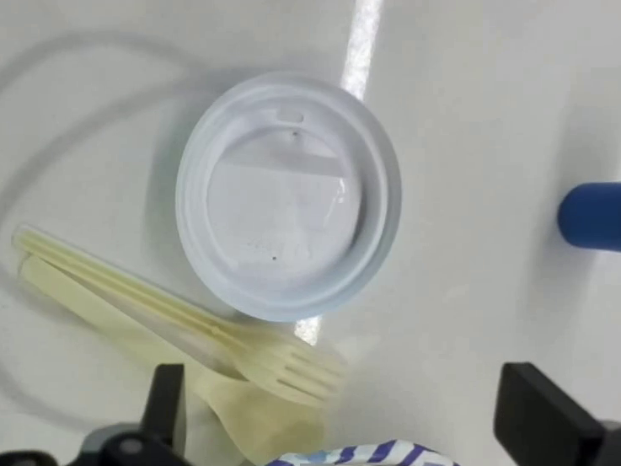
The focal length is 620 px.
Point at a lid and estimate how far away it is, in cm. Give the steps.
Location: (288, 171)
Edge pixels: (246, 313), (328, 84)
Size in the image = sqrt((328 - 246)**2 + (313 - 84)**2) = 243 px
True size ~ 10.0 cm
Depth = focal length * true size / size in the image = 620 * 10.0 / 243 = 25.5 cm
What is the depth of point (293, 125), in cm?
25.4
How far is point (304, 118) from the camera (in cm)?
25.4
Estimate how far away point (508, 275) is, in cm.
28.3
